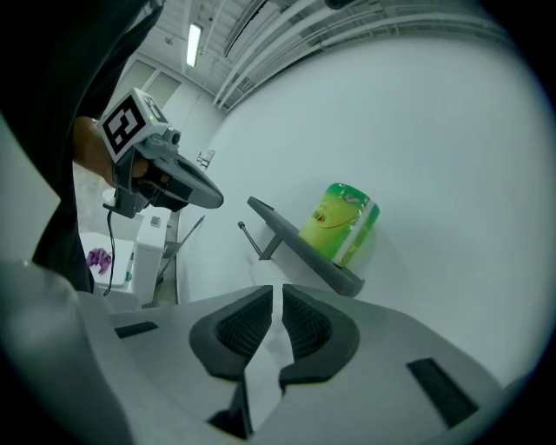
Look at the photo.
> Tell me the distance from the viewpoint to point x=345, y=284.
about 13.0 centimetres
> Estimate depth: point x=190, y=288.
about 68.4 centimetres
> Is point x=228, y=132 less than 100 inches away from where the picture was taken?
yes
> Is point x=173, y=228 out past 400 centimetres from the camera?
no
